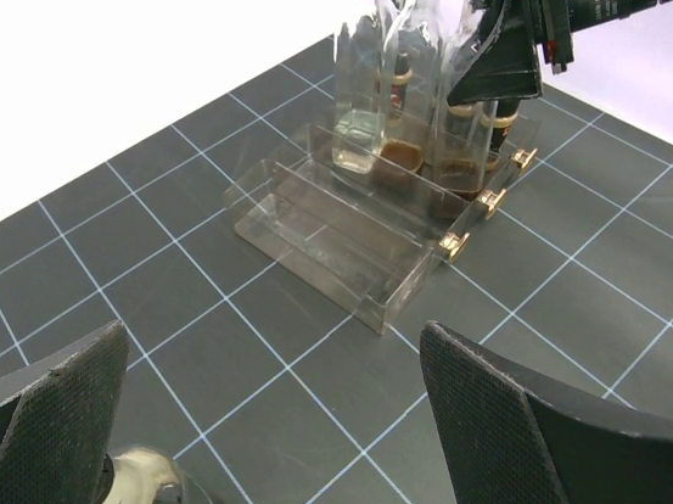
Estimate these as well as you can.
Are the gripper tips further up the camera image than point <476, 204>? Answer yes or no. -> No.
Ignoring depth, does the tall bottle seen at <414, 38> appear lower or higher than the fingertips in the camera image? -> Higher.
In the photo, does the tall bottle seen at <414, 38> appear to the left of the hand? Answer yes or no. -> No.
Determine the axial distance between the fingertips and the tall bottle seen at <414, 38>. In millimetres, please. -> 376mm.
